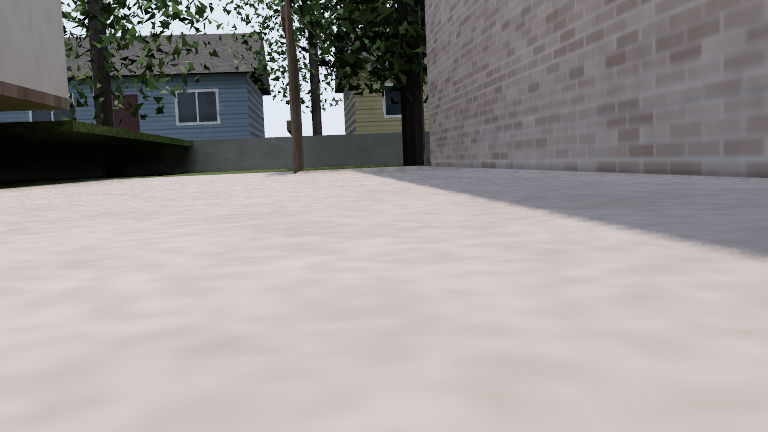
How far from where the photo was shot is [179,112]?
24959 mm

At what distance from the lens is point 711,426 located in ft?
0.751

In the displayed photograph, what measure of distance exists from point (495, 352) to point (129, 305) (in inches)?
11.02

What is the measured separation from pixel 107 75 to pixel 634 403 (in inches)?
522.76

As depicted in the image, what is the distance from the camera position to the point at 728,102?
1969 mm

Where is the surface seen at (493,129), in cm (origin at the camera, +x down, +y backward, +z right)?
(-58.5, -451.2, 74.0)

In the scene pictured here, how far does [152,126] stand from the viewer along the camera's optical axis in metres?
24.934

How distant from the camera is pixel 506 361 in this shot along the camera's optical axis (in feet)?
1.018

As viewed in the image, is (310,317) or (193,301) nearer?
(310,317)

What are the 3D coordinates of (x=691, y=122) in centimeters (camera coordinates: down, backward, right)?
(-30.3, -216.5, 99.8)

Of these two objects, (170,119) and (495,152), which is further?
(170,119)

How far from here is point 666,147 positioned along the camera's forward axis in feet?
7.629

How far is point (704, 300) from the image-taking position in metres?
0.415

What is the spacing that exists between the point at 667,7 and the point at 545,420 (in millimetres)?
2360

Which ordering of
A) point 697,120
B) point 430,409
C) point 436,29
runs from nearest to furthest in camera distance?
point 430,409, point 697,120, point 436,29

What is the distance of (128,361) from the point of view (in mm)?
337

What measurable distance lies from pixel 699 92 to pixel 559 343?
2.048 metres

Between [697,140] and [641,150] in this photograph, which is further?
[641,150]

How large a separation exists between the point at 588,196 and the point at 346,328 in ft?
3.653

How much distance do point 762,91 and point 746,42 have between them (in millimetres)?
159

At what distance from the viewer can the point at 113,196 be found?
8.233ft

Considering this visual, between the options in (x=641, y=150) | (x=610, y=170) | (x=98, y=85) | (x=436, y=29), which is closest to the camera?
(x=641, y=150)

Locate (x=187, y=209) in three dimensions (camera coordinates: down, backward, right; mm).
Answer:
(-15, -1539, -453)
